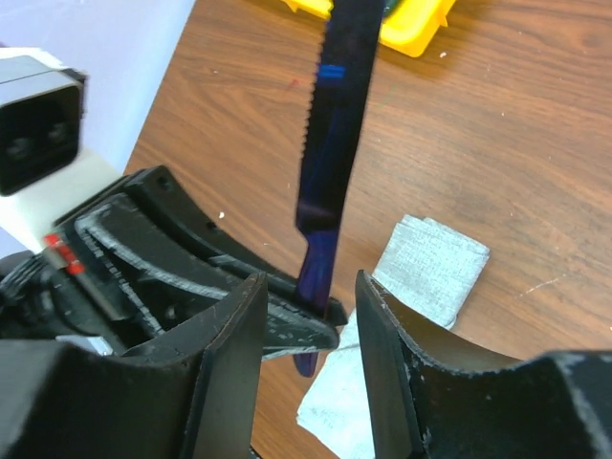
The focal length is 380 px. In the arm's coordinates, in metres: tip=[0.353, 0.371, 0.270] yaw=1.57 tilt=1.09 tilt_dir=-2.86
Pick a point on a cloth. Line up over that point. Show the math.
Cloth: pixel (430, 265)
Where the gripper would land: (330, 281)
Offset right in the picture ~ 0.003 m
Offset up in the picture ~ 0.017 m
Picture right, in the arm's axes = (cos(yaw), sin(yaw)) = (cos(1.57), sin(1.57)) = (0.001, 1.000)
Picture up, in the arm's axes = (-sin(yaw), cos(yaw)) = (-1.000, 0.001)
Move = offset right * picture right + offset up * picture up = 0.003 * (0.001, 1.000) + 0.017 * (-1.000, 0.001) = (-0.017, 0.003) m
New position = tip + move = (0.353, 0.371) + (-0.017, 0.003) = (0.336, 0.374) m
Distance to move = sqrt((-0.017)**2 + 0.003**2) = 0.017 m
Lined up before moving (within 0.02 m)? 0.017 < 0.02, so yes
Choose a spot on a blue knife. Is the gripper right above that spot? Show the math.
Blue knife: pixel (349, 47)
Where the gripper would land: (330, 281)
Offset right in the picture ~ 0.034 m
Offset up in the picture ~ 0.068 m
Picture right, in the arm's axes = (cos(yaw), sin(yaw)) = (cos(1.57), sin(1.57)) = (0.001, 1.000)
Picture up, in the arm's axes = (-sin(yaw), cos(yaw)) = (-1.000, 0.001)
Move = offset right * picture right + offset up * picture up = 0.034 * (0.001, 1.000) + 0.068 * (-1.000, 0.001) = (-0.068, 0.034) m
New position = tip + move = (0.353, 0.371) + (-0.068, 0.034) = (0.285, 0.405) m
Distance to move = sqrt((-0.068)**2 + 0.034**2) = 0.076 m
Lined up (within 0.02 m)? 0.076 >= 0.02, so no
